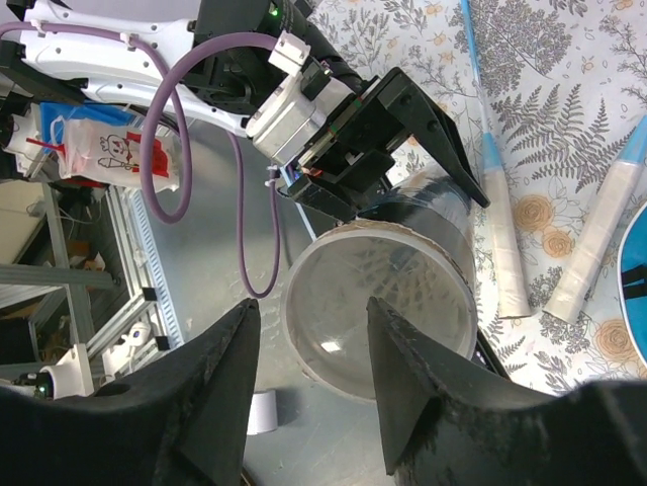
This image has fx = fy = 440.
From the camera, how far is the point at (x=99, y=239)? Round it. 265 cm from the camera.
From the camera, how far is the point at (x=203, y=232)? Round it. 79 cm from the camera.
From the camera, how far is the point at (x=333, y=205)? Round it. 33 cm from the camera.
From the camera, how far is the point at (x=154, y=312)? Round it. 84 cm from the camera.
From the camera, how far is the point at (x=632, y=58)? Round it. 43 cm from the camera.
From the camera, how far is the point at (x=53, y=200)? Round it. 255 cm from the camera.
